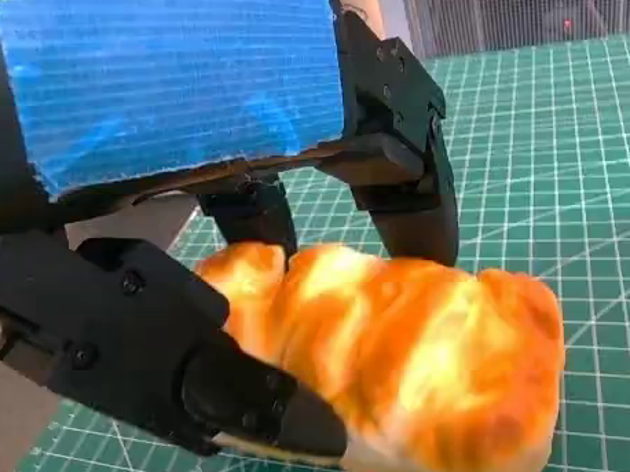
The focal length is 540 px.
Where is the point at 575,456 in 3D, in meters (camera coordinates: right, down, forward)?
(0.068, 0.057, 0.136)

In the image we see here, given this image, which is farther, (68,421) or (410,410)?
(68,421)

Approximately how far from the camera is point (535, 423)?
0.12 metres

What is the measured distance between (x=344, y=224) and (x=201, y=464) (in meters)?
0.12

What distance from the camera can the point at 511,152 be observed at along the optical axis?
0.25m

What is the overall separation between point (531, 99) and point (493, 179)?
0.07m

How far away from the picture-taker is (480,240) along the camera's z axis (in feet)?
0.68

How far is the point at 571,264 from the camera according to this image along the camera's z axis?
0.18m

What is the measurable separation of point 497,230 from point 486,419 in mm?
106

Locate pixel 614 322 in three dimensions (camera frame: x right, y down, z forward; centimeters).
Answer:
(9.3, 2.7, 16.2)

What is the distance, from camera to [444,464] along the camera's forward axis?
0.12 meters

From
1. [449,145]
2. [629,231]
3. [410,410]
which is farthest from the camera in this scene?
[449,145]

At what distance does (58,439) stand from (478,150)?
0.693ft

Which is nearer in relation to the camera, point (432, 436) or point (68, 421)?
point (432, 436)

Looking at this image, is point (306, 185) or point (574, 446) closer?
point (574, 446)

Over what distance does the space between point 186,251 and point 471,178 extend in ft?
0.45

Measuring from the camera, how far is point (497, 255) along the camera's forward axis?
0.652ft

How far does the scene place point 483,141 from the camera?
0.26 metres

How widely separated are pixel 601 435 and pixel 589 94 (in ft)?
0.62

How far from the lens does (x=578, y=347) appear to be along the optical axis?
0.16 meters

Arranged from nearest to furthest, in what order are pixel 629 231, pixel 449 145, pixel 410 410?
pixel 410 410 < pixel 629 231 < pixel 449 145

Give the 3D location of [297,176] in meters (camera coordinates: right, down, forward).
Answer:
(-0.009, -0.031, 0.281)

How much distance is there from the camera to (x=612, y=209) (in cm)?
19.9
